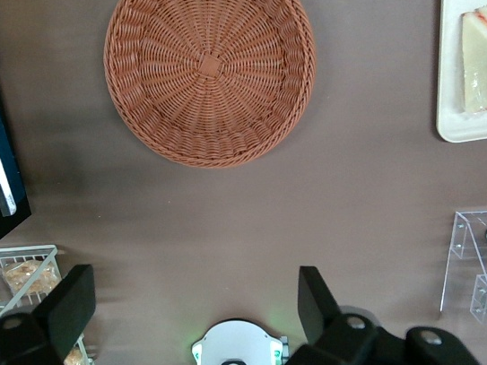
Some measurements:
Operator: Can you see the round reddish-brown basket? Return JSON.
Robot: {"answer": true}
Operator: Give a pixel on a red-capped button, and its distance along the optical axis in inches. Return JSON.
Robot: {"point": null, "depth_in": null}
